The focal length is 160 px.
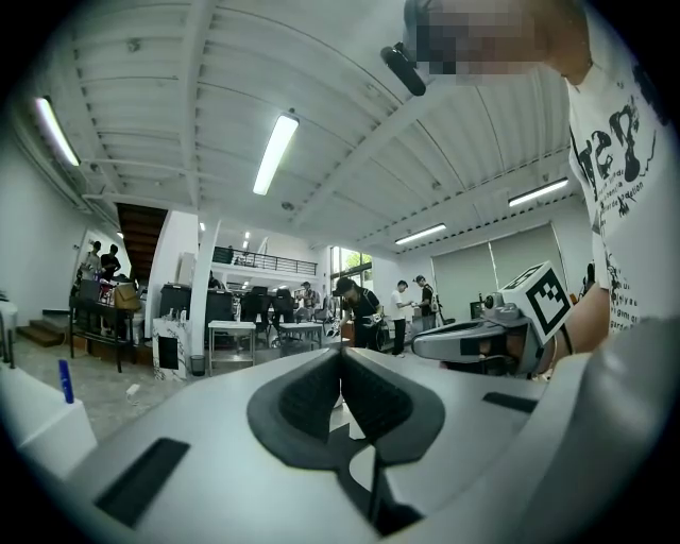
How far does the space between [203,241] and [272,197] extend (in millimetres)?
1602

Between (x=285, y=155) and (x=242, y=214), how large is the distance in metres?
1.803

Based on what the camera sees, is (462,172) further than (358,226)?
No

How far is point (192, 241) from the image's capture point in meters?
3.424

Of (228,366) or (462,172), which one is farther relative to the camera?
(228,366)

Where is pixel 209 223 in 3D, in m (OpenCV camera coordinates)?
(-2.588, -0.935, 2.620)

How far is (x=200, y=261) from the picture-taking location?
242.2cm

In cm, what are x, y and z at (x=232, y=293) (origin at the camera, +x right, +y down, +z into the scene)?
(-218.8, 47.2, 289.2)

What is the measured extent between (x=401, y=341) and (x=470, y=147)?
3998 millimetres

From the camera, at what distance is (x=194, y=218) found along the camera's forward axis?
3.216 m

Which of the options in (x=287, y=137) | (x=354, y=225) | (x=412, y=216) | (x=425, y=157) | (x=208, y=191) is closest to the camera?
(x=287, y=137)

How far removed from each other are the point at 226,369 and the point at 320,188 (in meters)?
3.665

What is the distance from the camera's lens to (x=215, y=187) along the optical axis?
2.336 meters

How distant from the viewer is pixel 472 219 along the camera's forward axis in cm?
343.2

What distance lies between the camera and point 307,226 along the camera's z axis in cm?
405.7

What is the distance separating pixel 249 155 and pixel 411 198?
297.4cm

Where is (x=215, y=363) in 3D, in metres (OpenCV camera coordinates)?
(-2.408, 1.806, 2.380)

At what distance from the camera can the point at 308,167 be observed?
221.2cm

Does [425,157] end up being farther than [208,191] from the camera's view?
No

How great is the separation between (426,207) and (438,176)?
0.968 m

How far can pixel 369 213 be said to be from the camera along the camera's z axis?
3525mm

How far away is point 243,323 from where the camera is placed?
8.454ft

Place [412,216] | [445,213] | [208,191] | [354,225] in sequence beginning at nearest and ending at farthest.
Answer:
[208,191] → [445,213] → [412,216] → [354,225]
